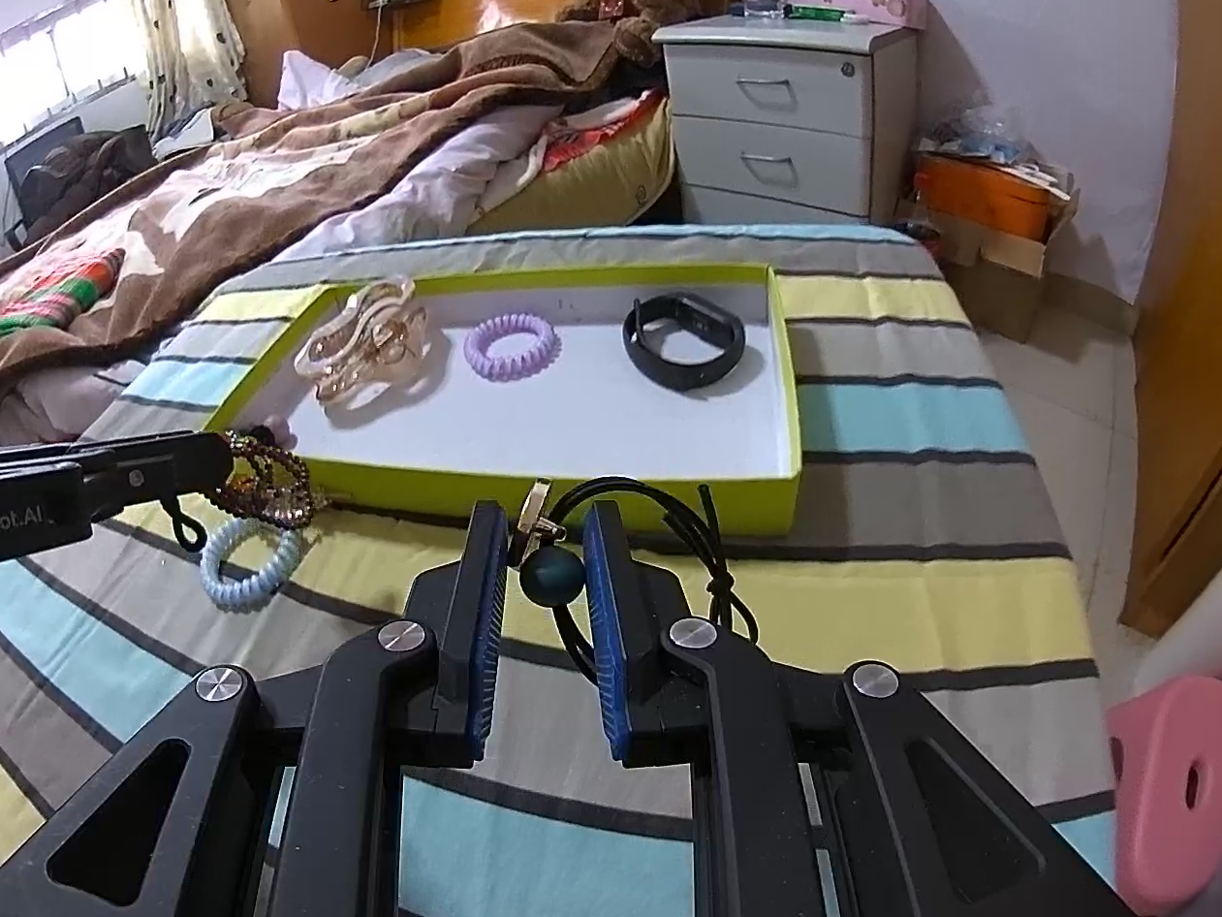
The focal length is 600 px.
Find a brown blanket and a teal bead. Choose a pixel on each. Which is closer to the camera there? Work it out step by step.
Brown blanket: at (212, 211), depth ~ 84.6 cm
Teal bead: at (551, 575), depth ~ 11.1 cm
Comparison: 11.1 < 84.6
Closer to the camera: teal bead
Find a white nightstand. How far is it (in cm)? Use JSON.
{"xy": [794, 120], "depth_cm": 85.5}
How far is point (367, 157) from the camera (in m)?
0.993
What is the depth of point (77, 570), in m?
0.243
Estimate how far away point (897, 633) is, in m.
0.158
